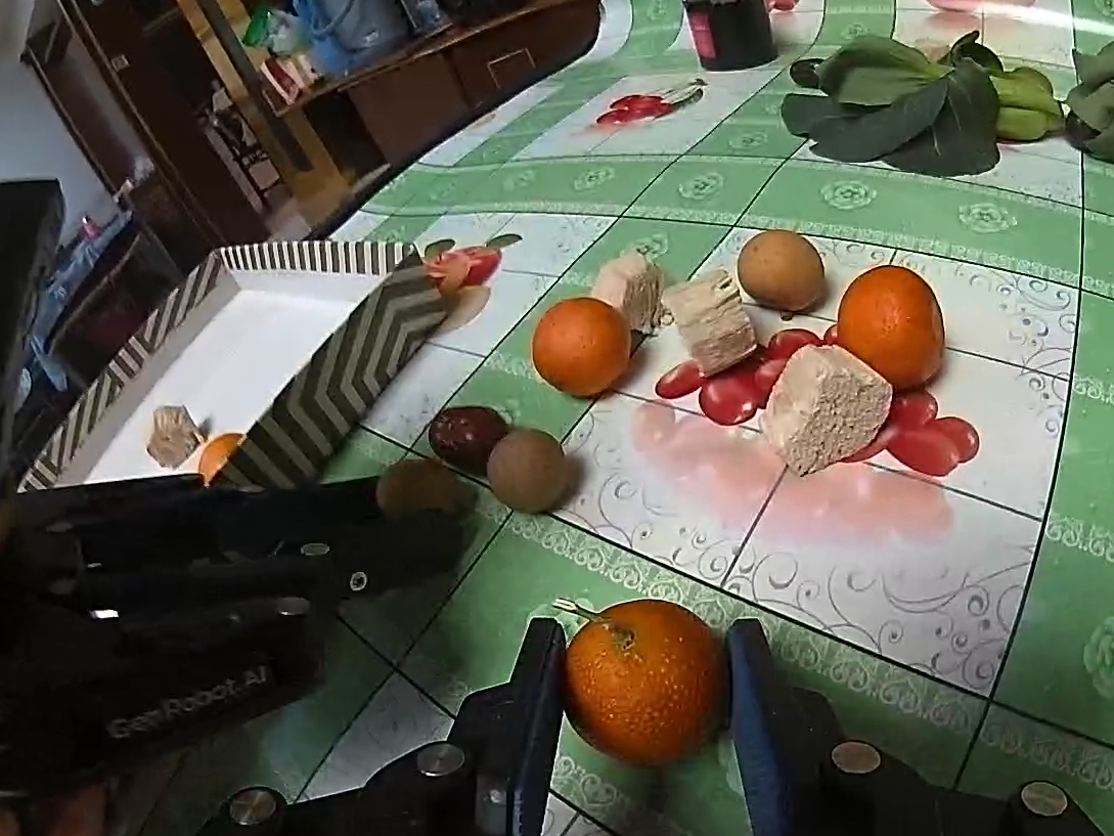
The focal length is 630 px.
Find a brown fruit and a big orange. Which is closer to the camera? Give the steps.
Brown fruit: pixel (465, 433), depth ≈ 18.4 cm
Big orange: pixel (648, 688), depth ≈ 10.0 cm
Depths: 10.0 < 18.4
Closer to the camera: big orange
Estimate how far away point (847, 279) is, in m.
0.20
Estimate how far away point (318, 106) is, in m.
1.58
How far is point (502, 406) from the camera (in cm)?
21.1
